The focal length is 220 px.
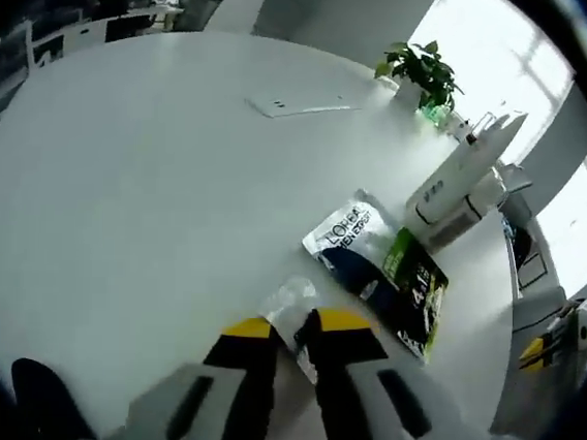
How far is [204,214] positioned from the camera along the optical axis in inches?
5.88

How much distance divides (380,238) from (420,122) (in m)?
0.78

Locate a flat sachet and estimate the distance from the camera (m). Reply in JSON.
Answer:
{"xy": [383, 268], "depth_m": 0.176}

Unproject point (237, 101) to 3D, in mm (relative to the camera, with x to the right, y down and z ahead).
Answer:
(-76, -158, 256)

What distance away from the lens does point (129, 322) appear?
0.292 ft

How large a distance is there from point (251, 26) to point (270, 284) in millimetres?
3062

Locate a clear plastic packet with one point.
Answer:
[288, 304]

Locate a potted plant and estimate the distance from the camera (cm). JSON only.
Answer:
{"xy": [422, 69], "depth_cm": 65.5}

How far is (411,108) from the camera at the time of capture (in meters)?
0.79

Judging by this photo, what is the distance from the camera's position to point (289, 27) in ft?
6.91

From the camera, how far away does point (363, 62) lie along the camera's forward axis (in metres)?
1.95

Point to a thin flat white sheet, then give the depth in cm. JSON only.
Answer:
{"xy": [301, 103], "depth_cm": 32.1}

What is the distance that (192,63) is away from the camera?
29.8 centimetres

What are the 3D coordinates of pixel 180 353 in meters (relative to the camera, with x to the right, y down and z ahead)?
(-0.063, 0.076, 0.093)

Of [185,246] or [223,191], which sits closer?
[185,246]

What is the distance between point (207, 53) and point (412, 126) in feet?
2.07

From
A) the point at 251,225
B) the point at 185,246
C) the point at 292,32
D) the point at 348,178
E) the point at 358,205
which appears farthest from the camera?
the point at 292,32

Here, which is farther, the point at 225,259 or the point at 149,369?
the point at 225,259

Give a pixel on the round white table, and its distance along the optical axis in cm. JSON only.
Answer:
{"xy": [146, 169], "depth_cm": 14.8}

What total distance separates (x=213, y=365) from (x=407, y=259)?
0.642 feet

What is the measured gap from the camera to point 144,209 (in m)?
0.13

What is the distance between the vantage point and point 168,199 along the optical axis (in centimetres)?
14.3
